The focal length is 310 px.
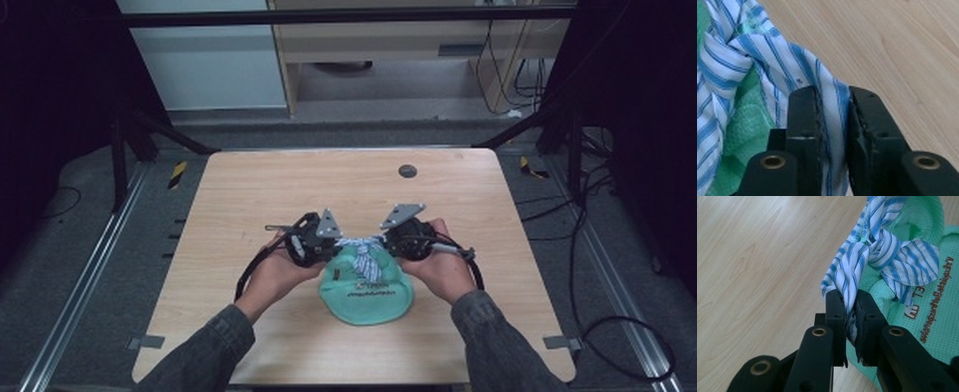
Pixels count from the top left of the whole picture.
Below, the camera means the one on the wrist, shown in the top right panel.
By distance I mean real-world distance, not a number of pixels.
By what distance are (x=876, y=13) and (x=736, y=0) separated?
0.582 feet

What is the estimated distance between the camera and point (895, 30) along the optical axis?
0.254 m

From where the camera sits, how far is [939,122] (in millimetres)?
231

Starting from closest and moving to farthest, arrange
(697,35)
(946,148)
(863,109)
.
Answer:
(863,109)
(697,35)
(946,148)

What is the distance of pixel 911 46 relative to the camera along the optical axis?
0.252 metres

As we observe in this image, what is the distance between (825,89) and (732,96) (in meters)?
0.032

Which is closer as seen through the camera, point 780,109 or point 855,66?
point 780,109

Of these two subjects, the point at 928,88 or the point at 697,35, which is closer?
the point at 697,35

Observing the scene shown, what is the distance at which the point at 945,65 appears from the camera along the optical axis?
254 mm

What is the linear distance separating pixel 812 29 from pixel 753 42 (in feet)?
0.476

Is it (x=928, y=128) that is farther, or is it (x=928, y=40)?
(x=928, y=40)

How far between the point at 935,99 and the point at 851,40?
3.03 inches

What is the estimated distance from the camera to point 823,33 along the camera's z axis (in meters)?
0.235

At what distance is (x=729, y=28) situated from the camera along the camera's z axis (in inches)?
3.78

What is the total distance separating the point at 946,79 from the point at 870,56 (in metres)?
0.063

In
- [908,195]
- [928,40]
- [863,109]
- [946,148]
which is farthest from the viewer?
[928,40]

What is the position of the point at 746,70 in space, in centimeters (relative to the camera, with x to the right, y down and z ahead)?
(-2.6, -0.9, 9.6)

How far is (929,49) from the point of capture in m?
0.256

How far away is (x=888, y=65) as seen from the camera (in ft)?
0.785

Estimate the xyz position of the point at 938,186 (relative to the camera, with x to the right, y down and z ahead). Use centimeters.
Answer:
(2.2, 1.8, 6.4)

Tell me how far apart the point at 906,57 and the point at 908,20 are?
0.122 feet

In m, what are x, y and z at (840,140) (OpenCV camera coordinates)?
(0.004, 0.013, 0.093)

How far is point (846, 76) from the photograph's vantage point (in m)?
0.225
